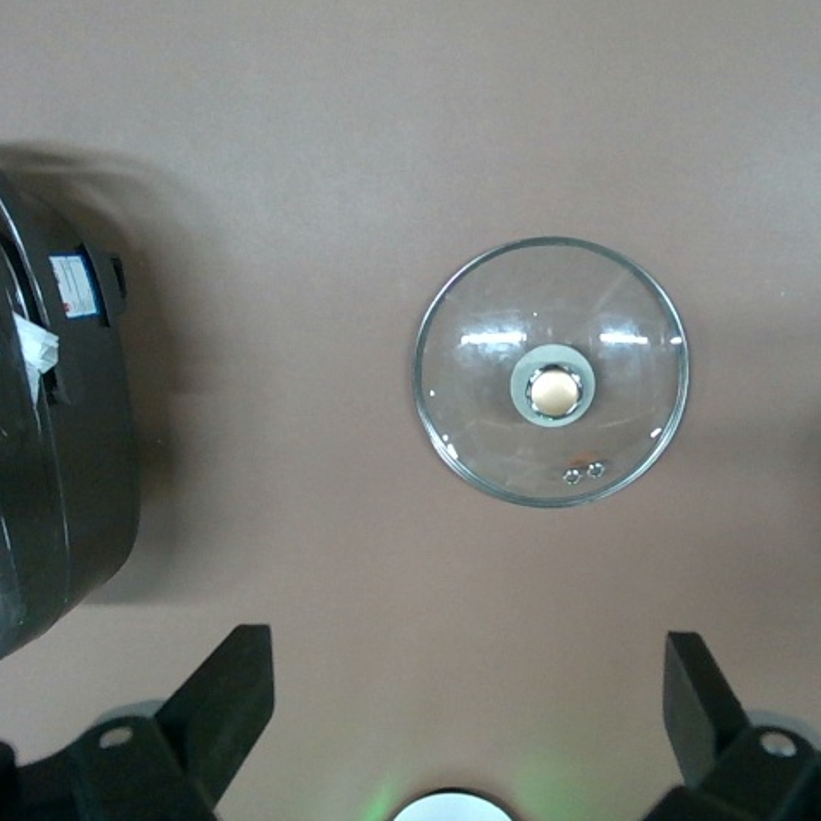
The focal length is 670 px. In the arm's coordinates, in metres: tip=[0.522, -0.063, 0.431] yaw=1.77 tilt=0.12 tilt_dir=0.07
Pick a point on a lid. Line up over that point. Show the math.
Lid: at (553, 351)
Going straight down, the gripper lands at: (506, 384)
Gap right in the picture: about 0.040 m
Gap up in the picture: about 0.032 m
Picture right, in the arm's axes = (cos(yaw), sin(yaw)) = (cos(1.77), sin(1.77)) = (-0.198, 0.980)
Picture up, in the arm's axes = (-sin(yaw), cos(yaw)) = (-0.980, -0.198)
Move = gap right * picture right + gap up * picture up = 0.040 * (-0.198, 0.980) + 0.032 * (-0.980, -0.198) = (-0.039, 0.033) m
Target = tip + move = (0.522, -0.063) + (-0.039, 0.033) = (0.483, -0.030) m
Distance to move = sqrt((-0.039)^2 + 0.033^2) = 0.051 m
Lined up to begin with (within 0.02 m)? 0.051 >= 0.02, so no
